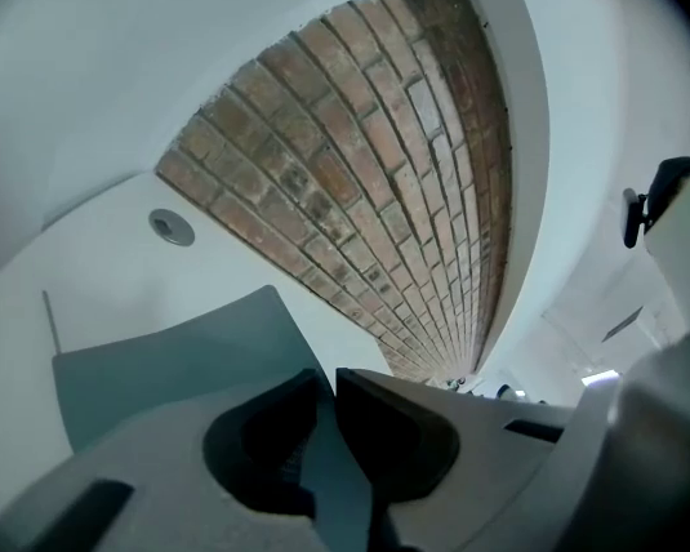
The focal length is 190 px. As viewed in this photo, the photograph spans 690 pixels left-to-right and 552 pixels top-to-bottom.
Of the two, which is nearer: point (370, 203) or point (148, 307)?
point (148, 307)

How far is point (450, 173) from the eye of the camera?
41.3 centimetres

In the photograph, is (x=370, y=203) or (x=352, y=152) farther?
(x=370, y=203)

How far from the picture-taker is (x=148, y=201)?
6.57 inches

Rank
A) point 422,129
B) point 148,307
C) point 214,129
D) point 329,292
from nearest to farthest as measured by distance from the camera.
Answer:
point 148,307 → point 214,129 → point 422,129 → point 329,292

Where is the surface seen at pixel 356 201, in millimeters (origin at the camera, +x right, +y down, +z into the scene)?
(25, -148, 374)

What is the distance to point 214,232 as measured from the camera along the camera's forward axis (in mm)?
268

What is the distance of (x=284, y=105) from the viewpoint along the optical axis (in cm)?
22.4

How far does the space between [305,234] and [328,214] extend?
0.060 m

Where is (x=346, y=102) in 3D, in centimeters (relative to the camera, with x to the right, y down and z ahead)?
(0.9, -28.0, 25.2)

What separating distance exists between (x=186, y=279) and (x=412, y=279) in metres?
0.582

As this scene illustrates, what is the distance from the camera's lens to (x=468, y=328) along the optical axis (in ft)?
4.117

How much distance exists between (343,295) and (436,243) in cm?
31.1

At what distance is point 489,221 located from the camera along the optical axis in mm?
586

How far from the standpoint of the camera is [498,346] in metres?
1.687

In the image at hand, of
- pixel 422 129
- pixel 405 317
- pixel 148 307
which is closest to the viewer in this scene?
pixel 148 307

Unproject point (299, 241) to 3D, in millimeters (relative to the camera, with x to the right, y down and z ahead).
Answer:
(-91, -70, 381)

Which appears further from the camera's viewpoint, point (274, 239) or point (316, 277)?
point (316, 277)

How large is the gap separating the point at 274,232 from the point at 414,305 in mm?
575

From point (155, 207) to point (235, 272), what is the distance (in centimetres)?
14.4

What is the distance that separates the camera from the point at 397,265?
538 mm

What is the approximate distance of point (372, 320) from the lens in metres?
0.671

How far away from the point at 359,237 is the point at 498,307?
4.264ft
